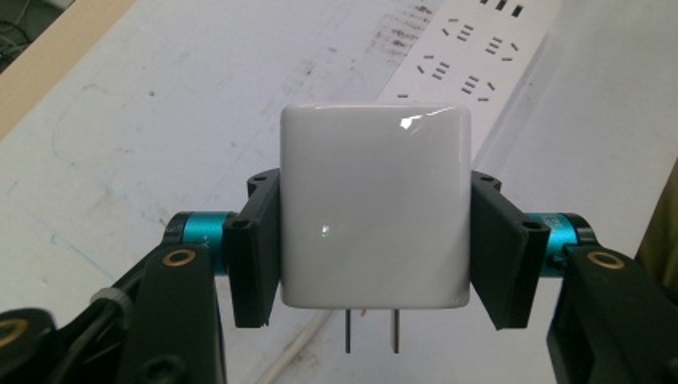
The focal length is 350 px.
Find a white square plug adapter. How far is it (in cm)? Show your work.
Pixel: (374, 159)
Endpoints: (374, 106), (374, 308)
Size in pixels = 308 - 106 = 202 px
Real size ≈ 5.2 cm
Depth = focal length · real size / size in pixels = 350 · 5.2 / 202 = 9.0 cm
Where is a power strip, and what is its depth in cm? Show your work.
Pixel: (464, 64)
Endpoints: (428, 25), (519, 81)
Size in pixels = √((519 - 428)² + (81 - 25)²) = 107 px
Real size ≈ 8.6 cm
Depth = focal length · real size / size in pixels = 350 · 8.6 / 107 = 28.1 cm
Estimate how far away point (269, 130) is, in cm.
30.1
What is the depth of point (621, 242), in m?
0.251
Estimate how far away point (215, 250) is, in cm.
8.4
